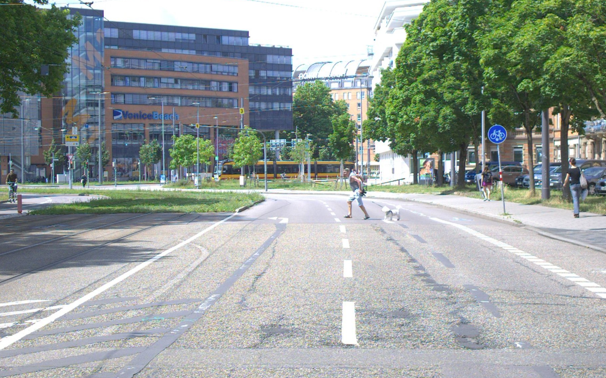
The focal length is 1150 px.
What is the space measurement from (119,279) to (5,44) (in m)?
37.3

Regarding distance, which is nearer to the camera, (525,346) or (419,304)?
(525,346)

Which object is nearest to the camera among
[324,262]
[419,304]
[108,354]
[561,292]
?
[108,354]

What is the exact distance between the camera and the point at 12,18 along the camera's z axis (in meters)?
48.8

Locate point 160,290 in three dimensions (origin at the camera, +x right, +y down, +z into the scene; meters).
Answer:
(-1.86, 1.32, 14.98)

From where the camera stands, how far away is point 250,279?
16405 mm

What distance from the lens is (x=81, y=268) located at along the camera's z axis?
18272 mm

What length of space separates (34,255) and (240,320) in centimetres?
1063

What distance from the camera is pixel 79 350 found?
1003 centimetres

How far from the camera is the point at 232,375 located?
29.2 ft

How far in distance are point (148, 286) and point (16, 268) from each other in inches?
164

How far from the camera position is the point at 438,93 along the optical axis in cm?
6867

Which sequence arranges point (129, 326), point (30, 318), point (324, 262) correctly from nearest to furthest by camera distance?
1. point (129, 326)
2. point (30, 318)
3. point (324, 262)

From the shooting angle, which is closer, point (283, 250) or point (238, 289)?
point (238, 289)

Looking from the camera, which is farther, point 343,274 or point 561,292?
point 343,274

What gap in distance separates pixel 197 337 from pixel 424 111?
58.0 m

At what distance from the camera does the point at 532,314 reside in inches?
496

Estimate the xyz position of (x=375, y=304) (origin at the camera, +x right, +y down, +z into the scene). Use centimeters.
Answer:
(84, 134, 1337)

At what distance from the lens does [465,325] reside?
11837 mm

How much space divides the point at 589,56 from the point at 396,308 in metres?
22.1

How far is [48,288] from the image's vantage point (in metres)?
15.4

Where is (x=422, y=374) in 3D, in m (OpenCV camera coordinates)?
(0.93, 1.45, 8.99)

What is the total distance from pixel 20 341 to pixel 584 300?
278 inches
